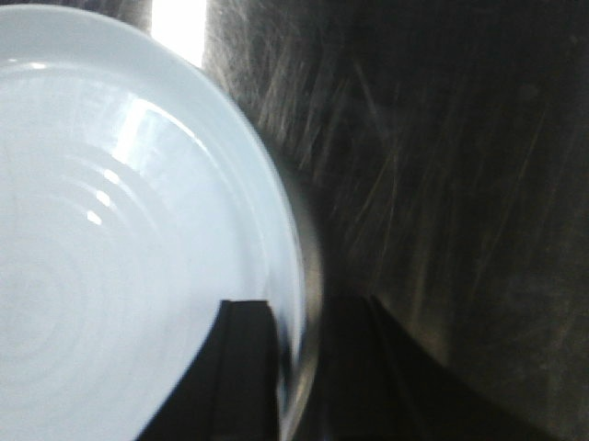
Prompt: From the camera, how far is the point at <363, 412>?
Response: Depth: 7 centimetres.

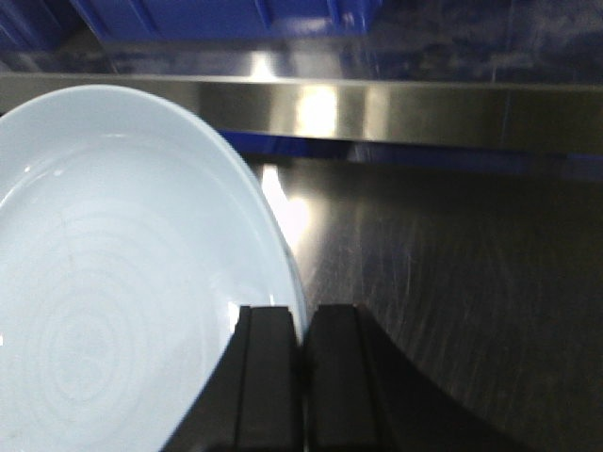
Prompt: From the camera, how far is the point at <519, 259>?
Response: Depth: 36 centimetres.

